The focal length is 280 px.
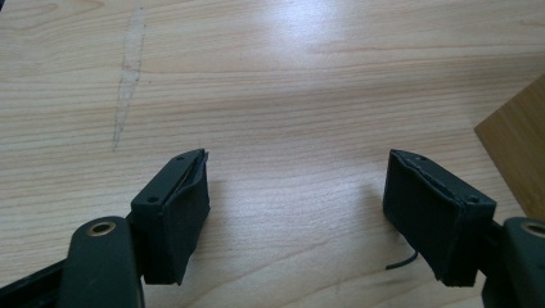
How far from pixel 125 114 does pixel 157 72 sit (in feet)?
0.09

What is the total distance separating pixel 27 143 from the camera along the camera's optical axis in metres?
0.12

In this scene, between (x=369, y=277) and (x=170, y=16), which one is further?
(x=170, y=16)

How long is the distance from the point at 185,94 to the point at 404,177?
0.10 m

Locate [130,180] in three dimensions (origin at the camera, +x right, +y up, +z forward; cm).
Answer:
(-5.7, -1.0, 11.1)

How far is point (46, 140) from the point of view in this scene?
119 millimetres

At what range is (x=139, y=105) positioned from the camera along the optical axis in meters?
0.13

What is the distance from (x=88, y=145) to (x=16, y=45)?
0.262 feet

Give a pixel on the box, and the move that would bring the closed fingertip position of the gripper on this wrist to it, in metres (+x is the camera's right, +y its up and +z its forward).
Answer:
(514, 148), offset (0.080, 0.010, -0.011)

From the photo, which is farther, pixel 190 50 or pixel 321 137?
pixel 190 50

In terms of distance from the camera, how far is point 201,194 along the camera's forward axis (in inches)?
3.28

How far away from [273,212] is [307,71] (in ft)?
0.23

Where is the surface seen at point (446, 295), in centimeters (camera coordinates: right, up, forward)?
(5.8, -4.7, 9.2)

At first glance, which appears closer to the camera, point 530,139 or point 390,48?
point 530,139

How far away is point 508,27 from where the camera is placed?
0.484 ft

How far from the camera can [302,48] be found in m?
0.14

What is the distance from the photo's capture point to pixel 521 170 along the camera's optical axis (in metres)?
0.10

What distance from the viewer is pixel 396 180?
0.278 ft
